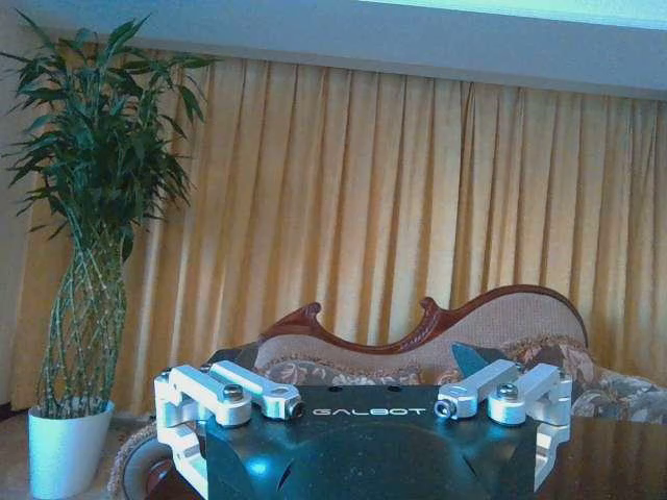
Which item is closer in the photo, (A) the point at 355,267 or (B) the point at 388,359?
(B) the point at 388,359

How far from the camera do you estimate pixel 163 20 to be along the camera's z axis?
7.057ft

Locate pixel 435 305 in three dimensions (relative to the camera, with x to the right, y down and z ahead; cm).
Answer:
(49.1, 25.3, 202.5)

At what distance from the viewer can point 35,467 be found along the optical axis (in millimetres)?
1710

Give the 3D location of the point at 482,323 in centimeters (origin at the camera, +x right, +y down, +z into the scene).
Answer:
(70.8, 33.4, 198.2)

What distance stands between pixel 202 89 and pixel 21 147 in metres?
1.08

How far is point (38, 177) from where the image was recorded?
2.44 metres

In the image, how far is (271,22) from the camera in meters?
2.08

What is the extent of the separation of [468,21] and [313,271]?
1.56m

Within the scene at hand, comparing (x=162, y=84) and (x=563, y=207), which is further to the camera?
(x=563, y=207)

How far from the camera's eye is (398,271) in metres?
2.55

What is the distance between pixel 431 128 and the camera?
8.557 feet

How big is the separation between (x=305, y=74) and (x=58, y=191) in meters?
1.58

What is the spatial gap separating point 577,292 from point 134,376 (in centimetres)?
281.7

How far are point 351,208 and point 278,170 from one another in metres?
0.52

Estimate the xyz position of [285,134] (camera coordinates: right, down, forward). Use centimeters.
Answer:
(-31.9, -75.5, 258.8)

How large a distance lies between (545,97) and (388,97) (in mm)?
1038

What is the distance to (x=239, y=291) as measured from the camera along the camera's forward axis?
2549mm

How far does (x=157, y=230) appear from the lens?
8.316 ft

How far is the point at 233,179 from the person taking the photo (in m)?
2.57

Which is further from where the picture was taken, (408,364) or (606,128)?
(606,128)
